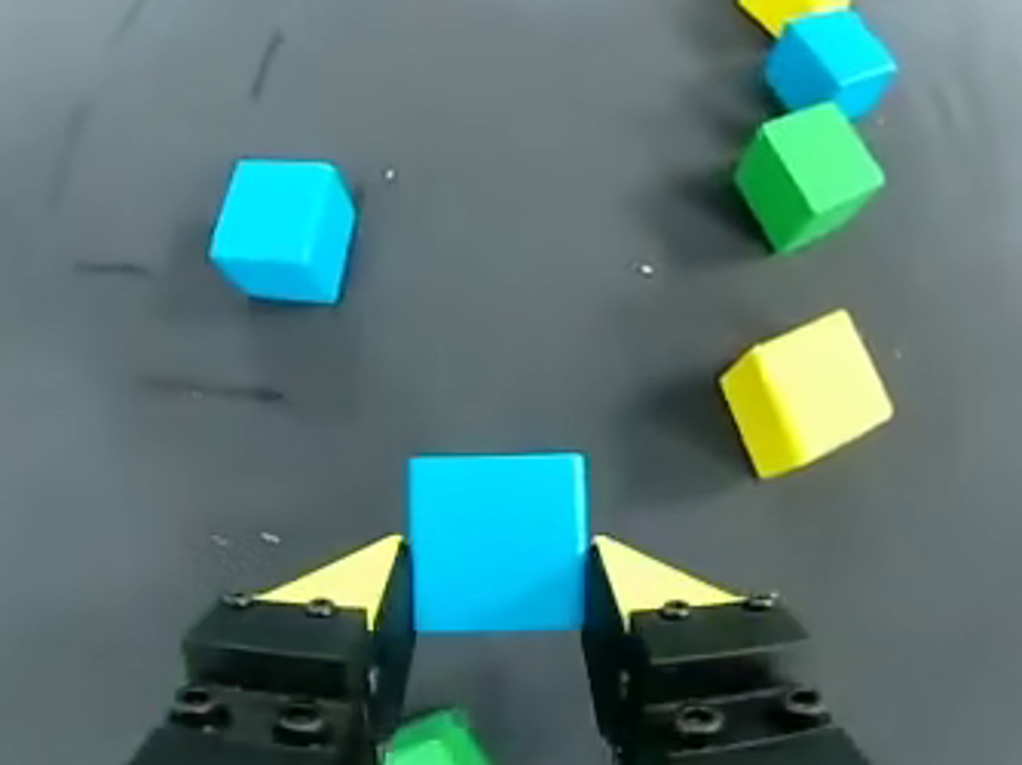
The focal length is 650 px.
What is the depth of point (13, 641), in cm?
14.5
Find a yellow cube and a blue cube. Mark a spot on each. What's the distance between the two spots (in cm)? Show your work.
Yellow cube: at (806, 393), depth ≈ 13.8 cm
Blue cube: at (500, 524), depth ≈ 10.2 cm
Difference across the image ≈ 7.3 cm
Depth difference = 13.8 − 10.2 = 3.6 cm
Distance = √(difference across the image² + depth difference²) = √(7.3² + 3.6²) = 8.1 cm
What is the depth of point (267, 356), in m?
0.179
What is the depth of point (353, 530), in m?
0.160
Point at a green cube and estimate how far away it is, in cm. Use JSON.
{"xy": [806, 179], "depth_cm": 15.8}
